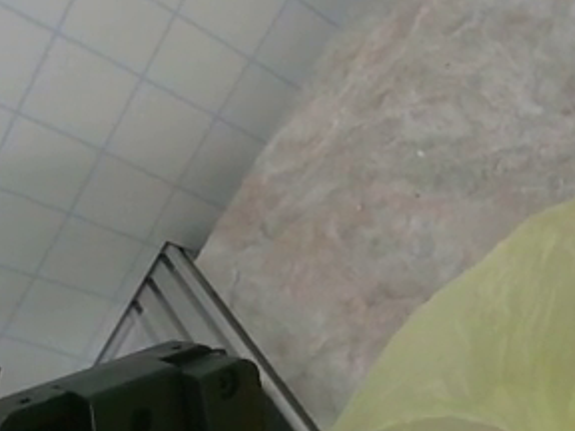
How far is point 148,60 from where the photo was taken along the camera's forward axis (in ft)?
2.32

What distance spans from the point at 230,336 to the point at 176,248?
16.4 centimetres

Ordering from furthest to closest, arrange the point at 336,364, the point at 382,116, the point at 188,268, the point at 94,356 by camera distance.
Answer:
the point at 94,356 → the point at 188,268 → the point at 382,116 → the point at 336,364

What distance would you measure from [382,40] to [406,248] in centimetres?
19.7

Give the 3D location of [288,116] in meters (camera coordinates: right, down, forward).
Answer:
(0.000, -0.091, 0.730)

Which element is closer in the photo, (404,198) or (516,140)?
(516,140)

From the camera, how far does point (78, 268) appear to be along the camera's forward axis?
76.5 centimetres

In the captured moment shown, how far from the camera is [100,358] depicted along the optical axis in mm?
820

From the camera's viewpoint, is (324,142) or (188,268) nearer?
(324,142)

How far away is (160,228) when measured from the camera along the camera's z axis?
2.593 feet

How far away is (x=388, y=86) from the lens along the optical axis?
641 millimetres

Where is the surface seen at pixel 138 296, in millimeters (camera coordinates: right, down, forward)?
(-157, 85, 810)

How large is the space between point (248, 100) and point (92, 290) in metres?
0.25

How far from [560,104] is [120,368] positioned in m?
0.40

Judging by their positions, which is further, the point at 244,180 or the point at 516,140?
the point at 244,180

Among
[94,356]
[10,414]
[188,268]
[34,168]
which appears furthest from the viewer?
[94,356]

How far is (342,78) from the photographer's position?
69.0 cm

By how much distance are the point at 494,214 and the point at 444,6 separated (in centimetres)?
19.5

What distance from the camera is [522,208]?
19.83 inches

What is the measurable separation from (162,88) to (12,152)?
147mm

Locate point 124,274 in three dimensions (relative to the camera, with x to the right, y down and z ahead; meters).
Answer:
(-0.168, 0.061, 0.794)

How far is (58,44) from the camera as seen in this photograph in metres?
0.66

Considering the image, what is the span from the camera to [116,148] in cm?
73.0
